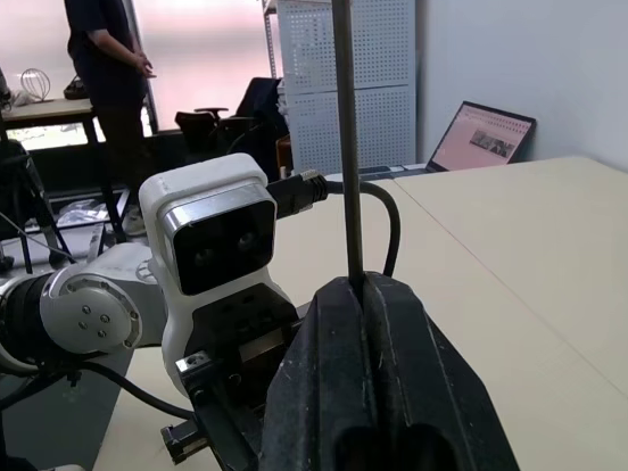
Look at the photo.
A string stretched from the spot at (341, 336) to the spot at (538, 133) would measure 990 millimeters.
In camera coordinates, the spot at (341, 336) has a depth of 71 millimeters.
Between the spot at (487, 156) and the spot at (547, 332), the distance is 697 millimeters.
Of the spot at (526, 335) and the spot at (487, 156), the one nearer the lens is the spot at (526, 335).
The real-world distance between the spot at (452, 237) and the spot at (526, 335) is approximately 201 millimeters.
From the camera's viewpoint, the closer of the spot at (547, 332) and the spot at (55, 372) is the spot at (55, 372).
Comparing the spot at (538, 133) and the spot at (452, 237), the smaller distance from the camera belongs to the spot at (452, 237).
